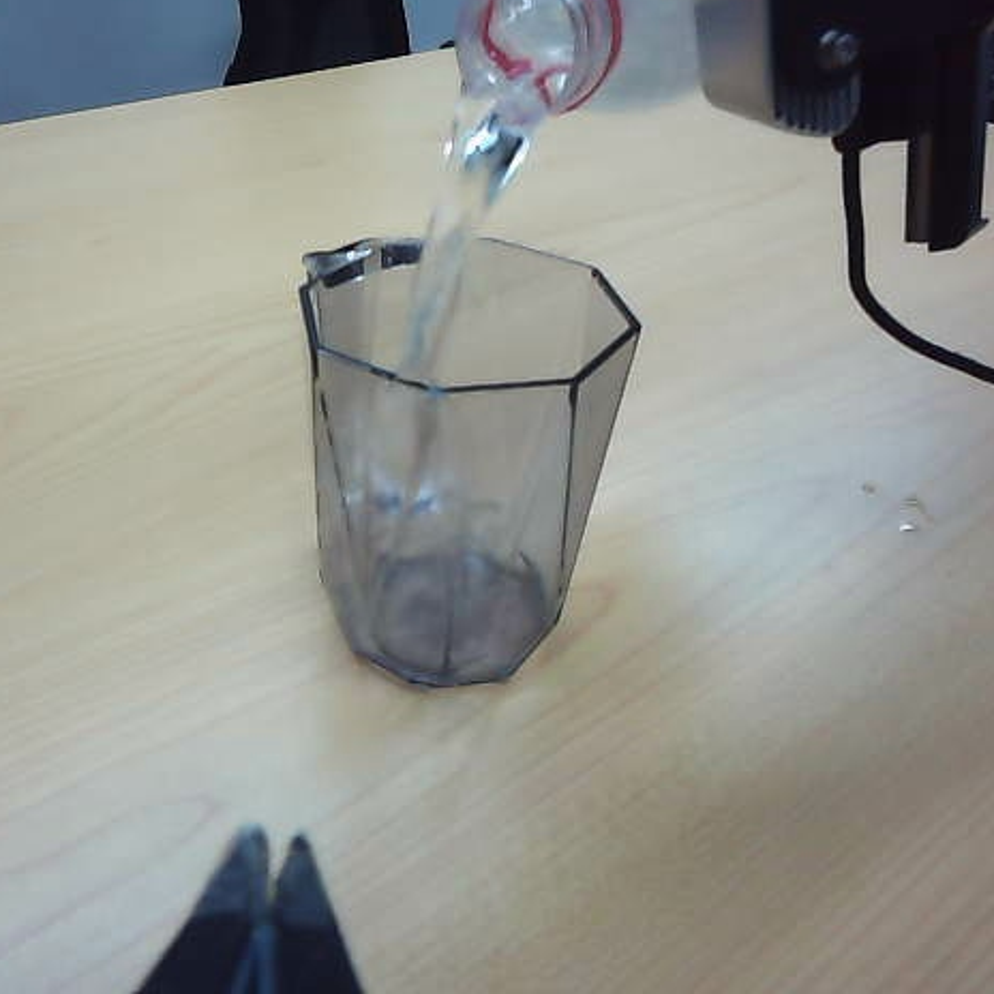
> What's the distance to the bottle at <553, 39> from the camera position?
Approximately 20.3cm
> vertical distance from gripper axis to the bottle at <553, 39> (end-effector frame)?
Up: 6.1cm
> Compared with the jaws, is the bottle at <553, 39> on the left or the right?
Right
